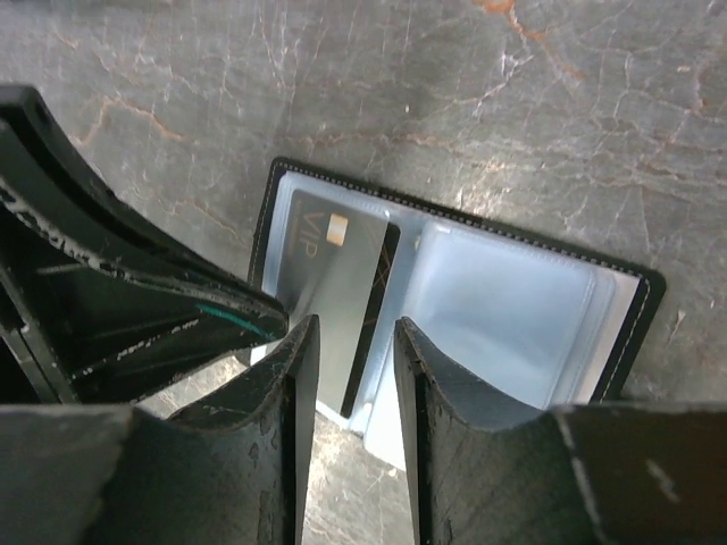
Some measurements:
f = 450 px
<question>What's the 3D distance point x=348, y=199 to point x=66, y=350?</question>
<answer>11.2 cm</answer>
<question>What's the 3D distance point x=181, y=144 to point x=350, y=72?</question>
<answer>11.0 cm</answer>
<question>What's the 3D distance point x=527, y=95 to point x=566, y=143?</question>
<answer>2.1 cm</answer>
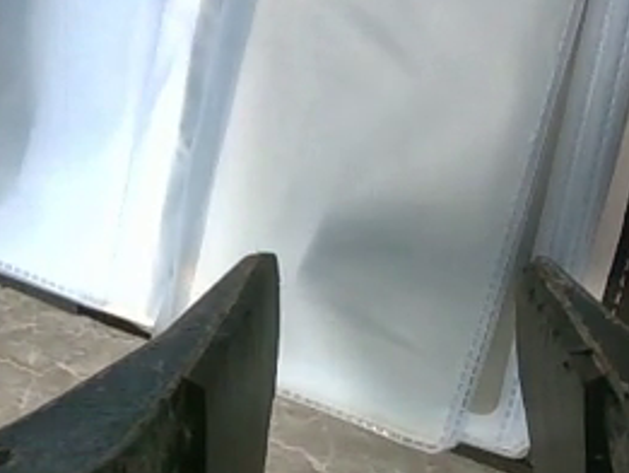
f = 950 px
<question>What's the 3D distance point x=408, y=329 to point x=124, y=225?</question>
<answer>5.8 cm</answer>
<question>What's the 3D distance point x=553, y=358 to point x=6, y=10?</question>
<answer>12.3 cm</answer>
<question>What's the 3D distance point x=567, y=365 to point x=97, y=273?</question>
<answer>10.5 cm</answer>
